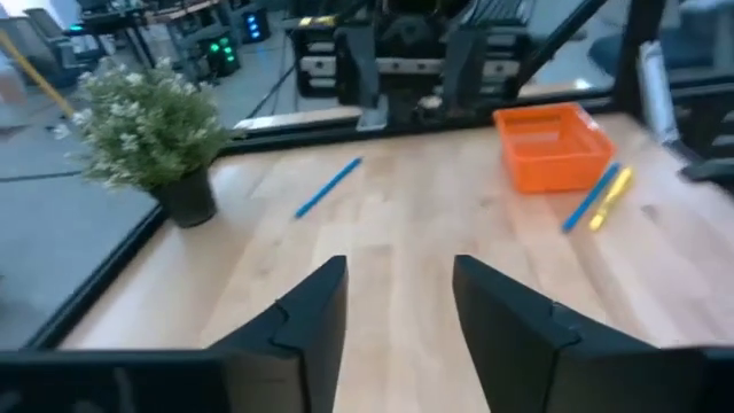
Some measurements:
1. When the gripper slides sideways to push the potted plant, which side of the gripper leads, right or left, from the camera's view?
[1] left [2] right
1
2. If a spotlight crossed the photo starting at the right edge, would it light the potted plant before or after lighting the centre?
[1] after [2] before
1
